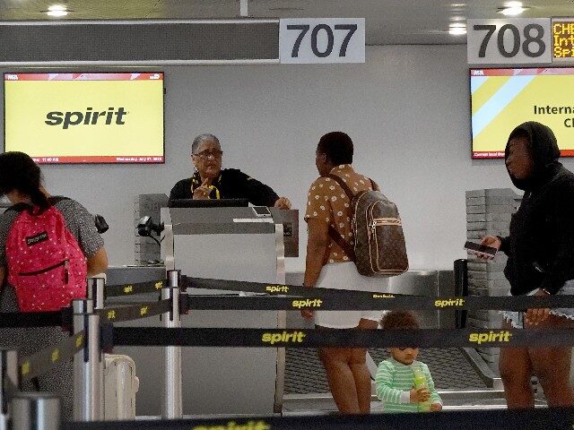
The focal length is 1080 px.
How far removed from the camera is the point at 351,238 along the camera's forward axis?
18.2 ft

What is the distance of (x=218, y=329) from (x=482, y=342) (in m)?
0.80

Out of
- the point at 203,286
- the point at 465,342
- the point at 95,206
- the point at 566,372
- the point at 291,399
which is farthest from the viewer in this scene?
the point at 95,206

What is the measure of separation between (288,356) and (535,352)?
4330 mm

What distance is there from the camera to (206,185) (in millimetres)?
6871

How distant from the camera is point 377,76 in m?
11.5

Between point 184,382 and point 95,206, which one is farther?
point 95,206

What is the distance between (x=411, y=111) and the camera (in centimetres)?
1152

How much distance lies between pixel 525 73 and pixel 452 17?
175 cm

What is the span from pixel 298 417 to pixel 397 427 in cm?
19

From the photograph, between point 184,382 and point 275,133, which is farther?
point 275,133

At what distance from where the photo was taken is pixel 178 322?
4203 millimetres

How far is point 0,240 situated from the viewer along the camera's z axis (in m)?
4.34

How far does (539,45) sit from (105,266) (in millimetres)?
4378

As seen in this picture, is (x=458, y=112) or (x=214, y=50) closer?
(x=214, y=50)

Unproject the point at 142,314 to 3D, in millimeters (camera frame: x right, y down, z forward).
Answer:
(-494, 341, 3689)

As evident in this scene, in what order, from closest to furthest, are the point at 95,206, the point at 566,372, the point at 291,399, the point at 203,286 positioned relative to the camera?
the point at 566,372, the point at 203,286, the point at 291,399, the point at 95,206

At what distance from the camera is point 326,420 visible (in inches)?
76.0

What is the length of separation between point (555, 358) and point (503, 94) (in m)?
7.40

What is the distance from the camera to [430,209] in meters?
11.6

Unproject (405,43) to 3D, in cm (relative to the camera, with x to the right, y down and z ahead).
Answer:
(126, -183, 1150)

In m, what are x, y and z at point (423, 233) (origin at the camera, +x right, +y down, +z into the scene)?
(1.46, 0.20, 11.52)

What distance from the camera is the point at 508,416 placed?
2.09 m
